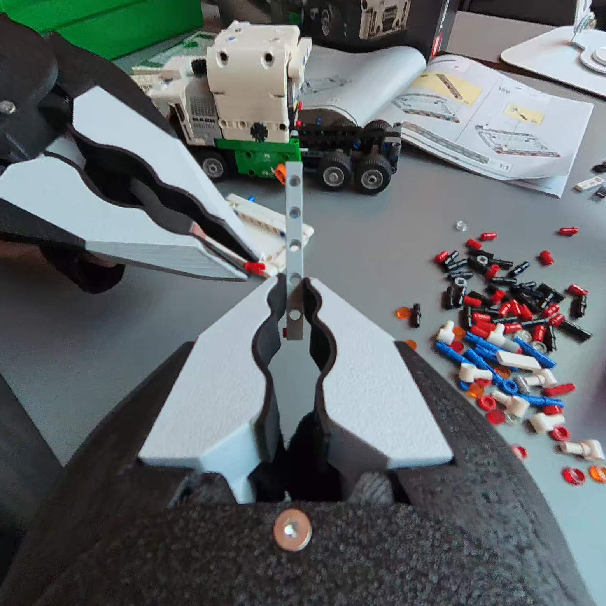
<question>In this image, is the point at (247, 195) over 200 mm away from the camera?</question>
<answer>yes</answer>
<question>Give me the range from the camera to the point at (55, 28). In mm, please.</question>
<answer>about 410 mm</answer>
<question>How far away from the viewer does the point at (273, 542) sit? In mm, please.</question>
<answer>about 47 mm</answer>
